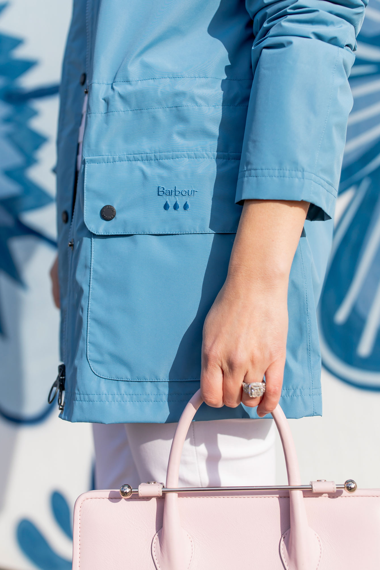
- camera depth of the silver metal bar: 58.2 cm.
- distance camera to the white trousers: 64.1 cm.
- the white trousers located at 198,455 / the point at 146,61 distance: 43.7 cm.
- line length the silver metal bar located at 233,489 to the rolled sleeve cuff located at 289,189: 30.6 cm.
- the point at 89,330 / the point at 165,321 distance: 8.4 cm.
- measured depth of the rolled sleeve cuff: 55.3 cm.
